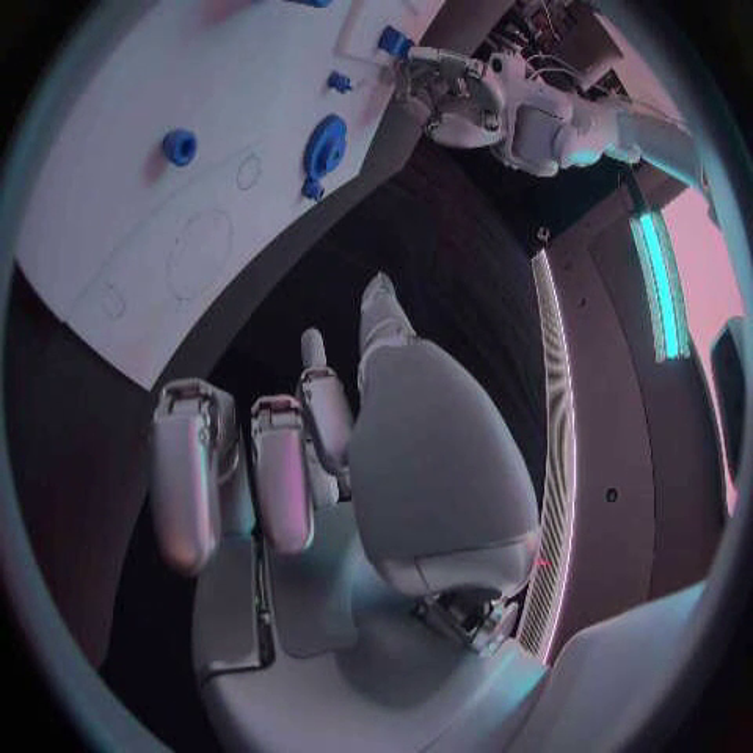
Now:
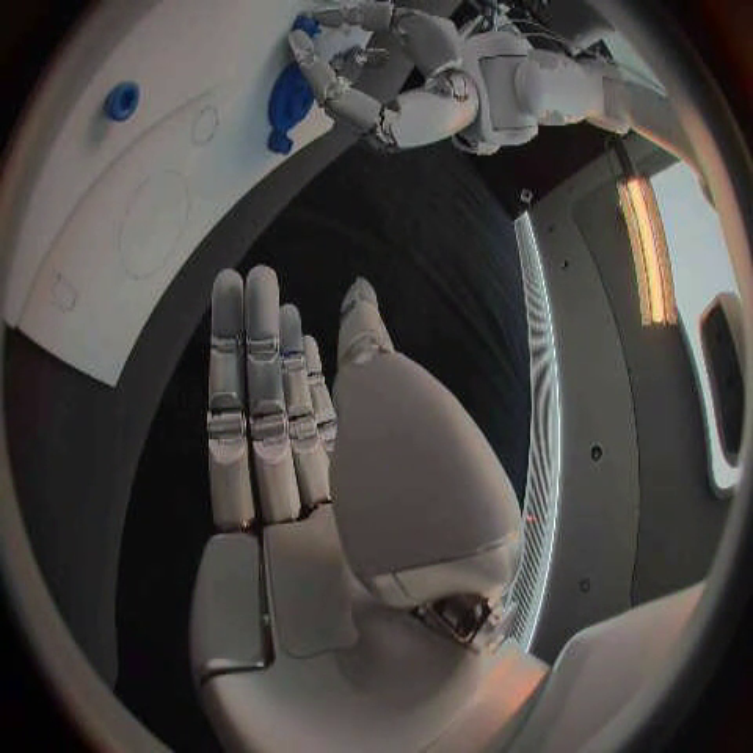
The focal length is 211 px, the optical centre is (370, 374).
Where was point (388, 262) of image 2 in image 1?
[407, 299]
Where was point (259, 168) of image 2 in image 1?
[293, 211]
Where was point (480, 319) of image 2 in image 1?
[496, 357]
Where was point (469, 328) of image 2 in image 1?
[485, 366]
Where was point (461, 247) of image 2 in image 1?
[478, 285]
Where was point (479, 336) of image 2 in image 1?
[494, 374]
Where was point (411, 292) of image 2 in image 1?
[428, 329]
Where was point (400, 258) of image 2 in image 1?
[419, 295]
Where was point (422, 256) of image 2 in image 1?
[440, 294]
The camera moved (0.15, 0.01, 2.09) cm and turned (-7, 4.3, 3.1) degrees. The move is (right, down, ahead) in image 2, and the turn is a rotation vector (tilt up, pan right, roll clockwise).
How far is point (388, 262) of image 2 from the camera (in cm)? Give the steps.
Same point in image 1: (407, 299)
Lens distortion: too large to triangulate
Estimated depth ≈ 69.6 cm
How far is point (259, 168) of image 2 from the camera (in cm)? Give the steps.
Same point in image 1: (293, 211)
Lens distortion: too large to triangulate
Estimated depth ≈ 16.4 cm
